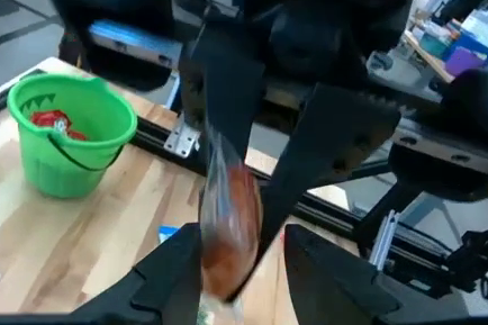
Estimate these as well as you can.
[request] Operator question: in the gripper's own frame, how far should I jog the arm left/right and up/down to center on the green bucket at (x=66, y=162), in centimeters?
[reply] left 19.5, down 8.7
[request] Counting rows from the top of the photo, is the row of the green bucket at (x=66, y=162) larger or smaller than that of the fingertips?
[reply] smaller
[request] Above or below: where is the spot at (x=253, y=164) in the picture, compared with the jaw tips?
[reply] above
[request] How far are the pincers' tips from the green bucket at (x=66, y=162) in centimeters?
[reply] 40.5
